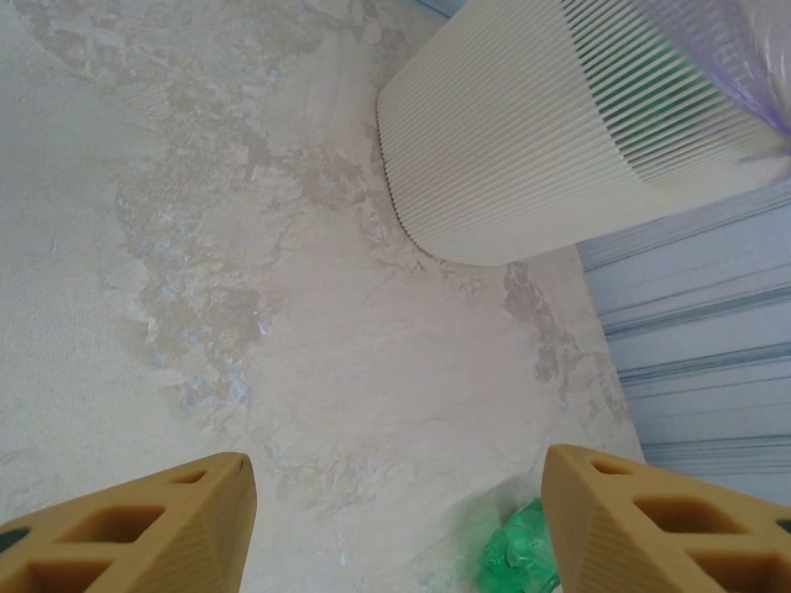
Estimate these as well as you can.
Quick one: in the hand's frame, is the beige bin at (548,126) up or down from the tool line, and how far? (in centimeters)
3.0 up
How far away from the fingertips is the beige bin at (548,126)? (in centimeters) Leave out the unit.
30.3
